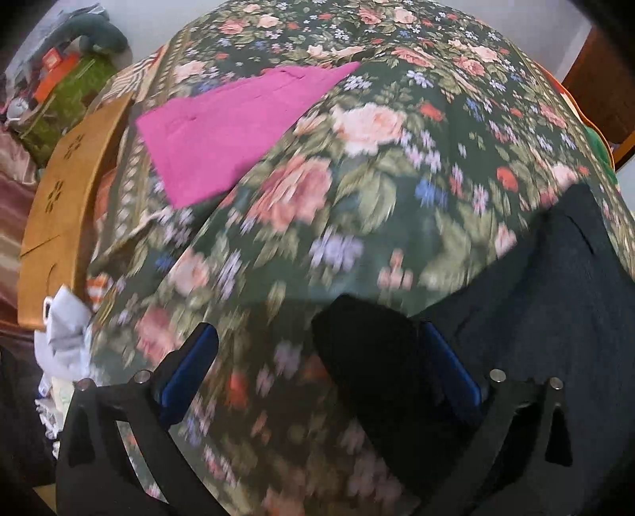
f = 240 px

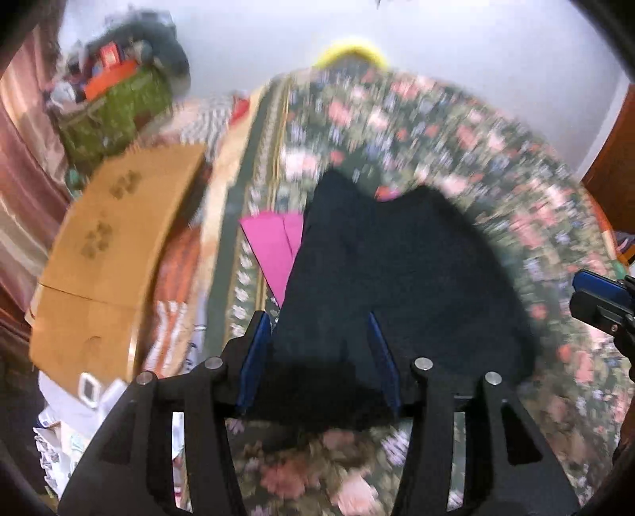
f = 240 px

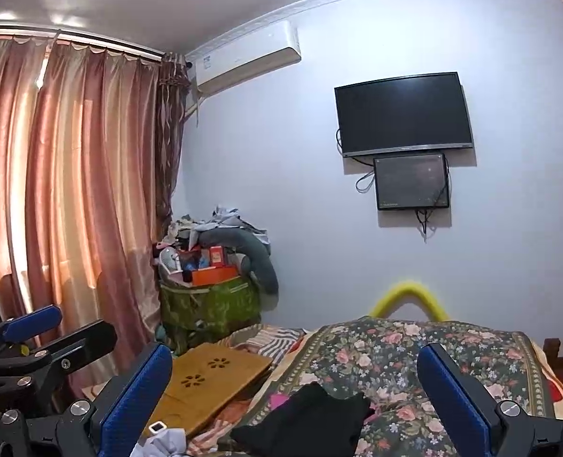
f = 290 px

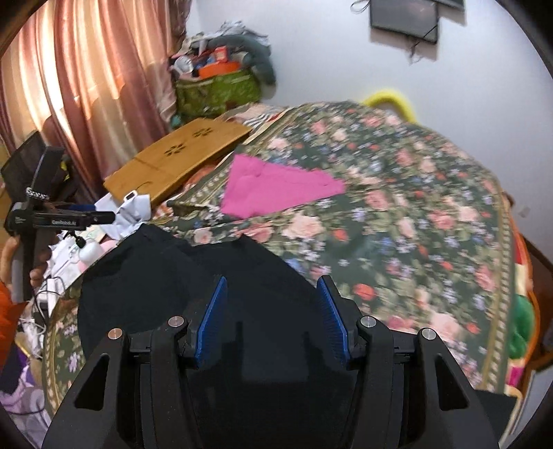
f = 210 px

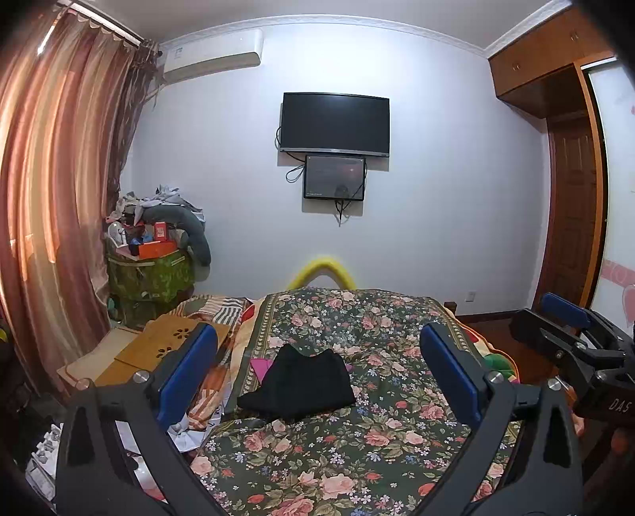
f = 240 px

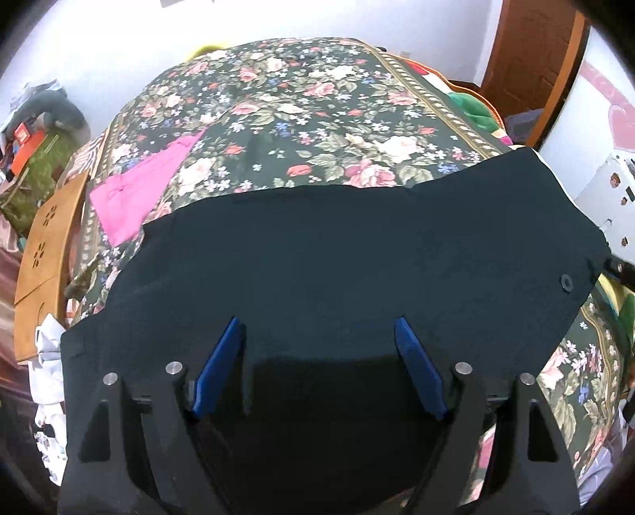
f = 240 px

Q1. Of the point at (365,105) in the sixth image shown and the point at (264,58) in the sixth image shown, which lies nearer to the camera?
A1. the point at (365,105) in the sixth image shown

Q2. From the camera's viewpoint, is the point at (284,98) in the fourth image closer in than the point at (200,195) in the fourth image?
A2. no

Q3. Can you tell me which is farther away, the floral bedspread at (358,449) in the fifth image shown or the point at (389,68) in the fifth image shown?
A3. the point at (389,68) in the fifth image shown

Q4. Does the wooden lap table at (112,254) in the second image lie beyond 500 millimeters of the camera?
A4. no

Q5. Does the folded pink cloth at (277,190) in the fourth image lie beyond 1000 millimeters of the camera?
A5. no

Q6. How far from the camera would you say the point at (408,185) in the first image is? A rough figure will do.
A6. 140 millimeters

